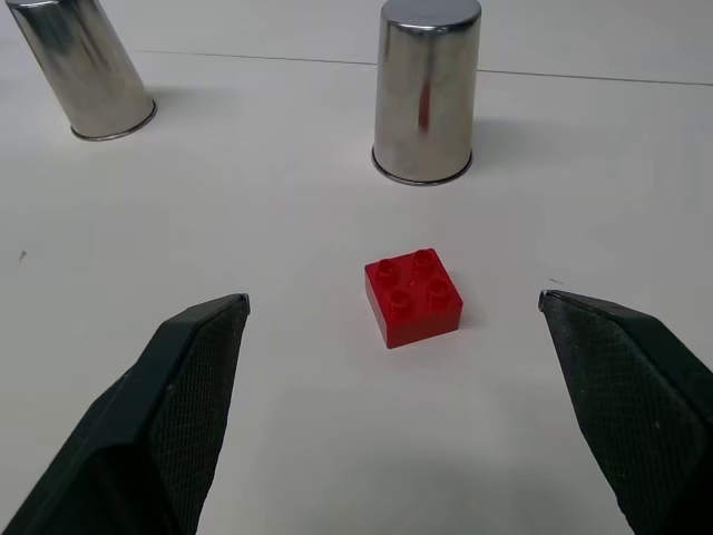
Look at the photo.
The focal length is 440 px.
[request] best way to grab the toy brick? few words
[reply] Grip two opposite flat sides, studs up.
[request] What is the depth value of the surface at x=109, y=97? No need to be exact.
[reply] 29cm
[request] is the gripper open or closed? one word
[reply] Open
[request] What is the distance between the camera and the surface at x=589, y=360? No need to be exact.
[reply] 8cm
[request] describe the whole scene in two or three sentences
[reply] A red toy brick with four studs on top sits on a white surface between two dark gripper fingers. Behind it are two shiny metal cylinders that look like upside-down cups, one near the top center and one at the top left. A thin dark seam runs across the surface near the back.
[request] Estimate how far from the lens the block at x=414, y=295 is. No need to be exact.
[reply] 18cm
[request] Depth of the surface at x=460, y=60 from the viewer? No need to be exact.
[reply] 22cm
